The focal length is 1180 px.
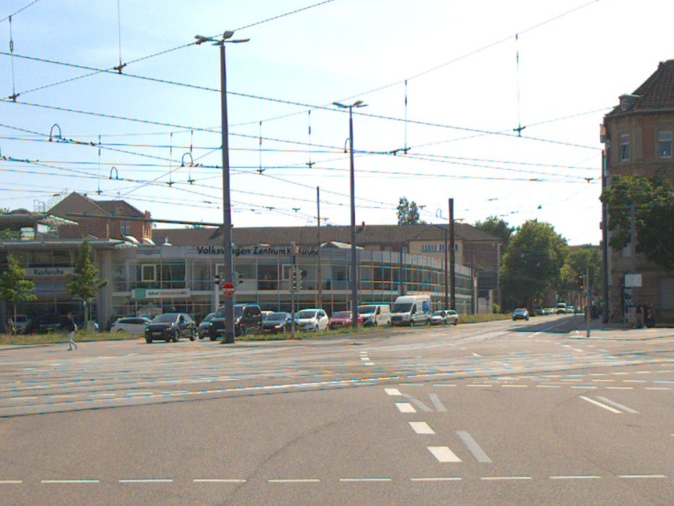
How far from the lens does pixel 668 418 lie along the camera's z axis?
1761cm

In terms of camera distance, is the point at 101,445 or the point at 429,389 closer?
the point at 101,445

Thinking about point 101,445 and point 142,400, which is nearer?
point 101,445

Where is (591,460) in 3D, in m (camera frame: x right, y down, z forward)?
(2.77, 2.15, 12.80)

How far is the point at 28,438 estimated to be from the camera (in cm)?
1461

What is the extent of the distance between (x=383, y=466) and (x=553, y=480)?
1896mm

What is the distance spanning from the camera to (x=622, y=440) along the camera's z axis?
14777 mm

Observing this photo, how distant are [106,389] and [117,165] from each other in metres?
9.61

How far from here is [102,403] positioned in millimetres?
19354

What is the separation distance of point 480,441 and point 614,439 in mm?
1717

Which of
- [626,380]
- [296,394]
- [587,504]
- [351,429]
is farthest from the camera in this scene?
[626,380]

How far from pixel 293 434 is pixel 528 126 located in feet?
52.3

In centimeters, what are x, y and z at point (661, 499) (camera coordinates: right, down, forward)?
(278, 200, 1005)

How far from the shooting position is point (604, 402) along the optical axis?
20144 mm

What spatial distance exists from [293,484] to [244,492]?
0.66m

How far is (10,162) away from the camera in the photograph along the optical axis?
30616 millimetres

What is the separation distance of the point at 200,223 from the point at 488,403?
3764cm

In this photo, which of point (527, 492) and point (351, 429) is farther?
point (351, 429)

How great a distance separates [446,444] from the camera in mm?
14208

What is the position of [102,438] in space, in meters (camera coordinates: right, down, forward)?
(-2.94, 2.20, 14.64)

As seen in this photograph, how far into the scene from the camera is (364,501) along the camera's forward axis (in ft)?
32.6

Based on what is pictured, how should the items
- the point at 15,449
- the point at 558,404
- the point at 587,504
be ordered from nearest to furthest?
1. the point at 587,504
2. the point at 15,449
3. the point at 558,404

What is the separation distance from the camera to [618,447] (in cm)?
1392
